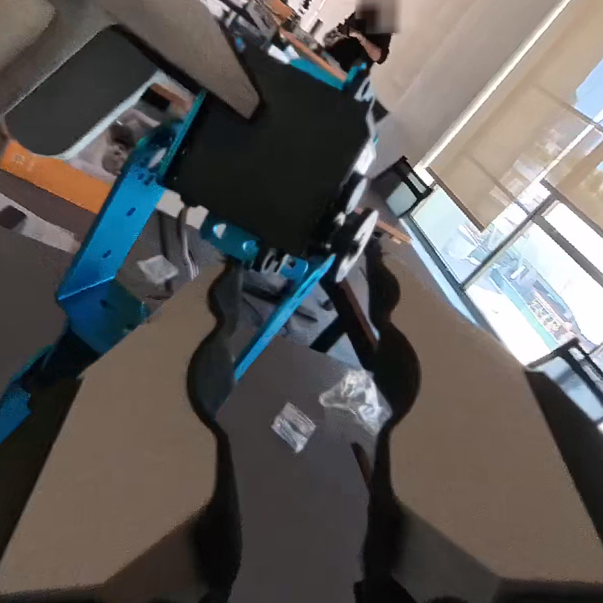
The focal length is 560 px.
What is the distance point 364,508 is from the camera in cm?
58.1

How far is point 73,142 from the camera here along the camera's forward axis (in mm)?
176

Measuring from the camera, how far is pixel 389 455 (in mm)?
78

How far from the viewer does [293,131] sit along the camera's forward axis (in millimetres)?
138

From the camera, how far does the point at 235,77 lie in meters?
0.134

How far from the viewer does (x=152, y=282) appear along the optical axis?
128.0 centimetres

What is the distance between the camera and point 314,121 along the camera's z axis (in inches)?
5.38

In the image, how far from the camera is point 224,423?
21.45 inches
